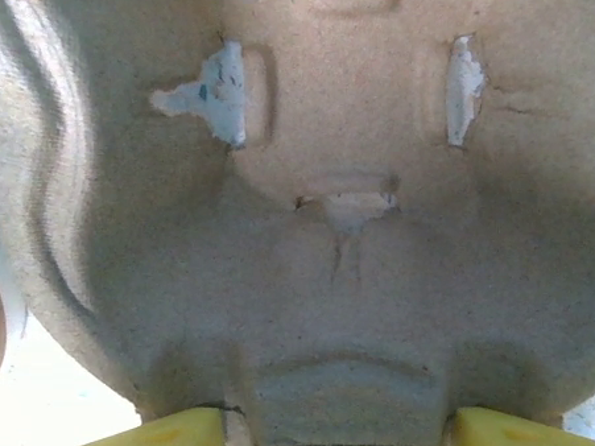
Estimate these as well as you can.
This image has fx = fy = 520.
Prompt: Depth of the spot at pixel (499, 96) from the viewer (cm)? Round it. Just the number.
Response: 9

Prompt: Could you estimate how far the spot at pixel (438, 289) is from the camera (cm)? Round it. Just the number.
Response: 9

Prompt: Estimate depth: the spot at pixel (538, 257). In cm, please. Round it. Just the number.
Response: 8

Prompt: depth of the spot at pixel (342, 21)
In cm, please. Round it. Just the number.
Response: 10

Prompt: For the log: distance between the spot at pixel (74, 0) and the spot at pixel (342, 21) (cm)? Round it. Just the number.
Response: 5

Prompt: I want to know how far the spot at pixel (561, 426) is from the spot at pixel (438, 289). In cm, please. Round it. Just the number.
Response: 3

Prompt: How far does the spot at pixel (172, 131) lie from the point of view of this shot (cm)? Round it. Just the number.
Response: 9

